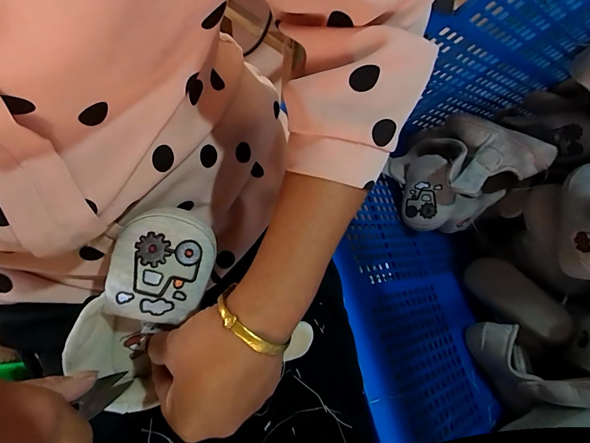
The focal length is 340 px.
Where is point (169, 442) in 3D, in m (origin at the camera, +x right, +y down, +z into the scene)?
(-0.105, 0.183, 0.275)

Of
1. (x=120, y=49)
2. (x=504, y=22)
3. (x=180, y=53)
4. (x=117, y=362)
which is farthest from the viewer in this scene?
(x=504, y=22)

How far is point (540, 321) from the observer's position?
47.5 centimetres

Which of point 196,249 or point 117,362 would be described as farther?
point 117,362

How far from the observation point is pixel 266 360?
0.631 ft

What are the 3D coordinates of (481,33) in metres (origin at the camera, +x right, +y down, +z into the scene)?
(0.200, -0.202, 0.370)

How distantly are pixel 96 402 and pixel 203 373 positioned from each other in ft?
0.34

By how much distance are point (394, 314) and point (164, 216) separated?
1.067 ft

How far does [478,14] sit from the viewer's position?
341 millimetres

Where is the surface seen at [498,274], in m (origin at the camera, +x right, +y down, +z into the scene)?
(0.304, 0.080, 0.516)

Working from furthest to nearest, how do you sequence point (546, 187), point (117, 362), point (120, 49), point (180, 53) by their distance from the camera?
point (546, 187) > point (117, 362) > point (180, 53) > point (120, 49)

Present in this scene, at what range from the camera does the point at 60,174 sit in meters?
0.19

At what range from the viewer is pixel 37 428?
0.16 metres

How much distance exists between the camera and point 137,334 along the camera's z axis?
0.853 feet

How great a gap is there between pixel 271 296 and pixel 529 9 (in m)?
0.40

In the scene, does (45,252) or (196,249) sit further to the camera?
(196,249)

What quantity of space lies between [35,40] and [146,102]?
7.5cm

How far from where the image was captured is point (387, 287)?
446mm

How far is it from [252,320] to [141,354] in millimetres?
141

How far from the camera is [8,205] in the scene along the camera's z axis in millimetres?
179

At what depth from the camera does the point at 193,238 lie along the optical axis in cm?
22.7

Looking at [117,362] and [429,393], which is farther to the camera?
[429,393]

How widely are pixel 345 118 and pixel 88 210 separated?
0.16m
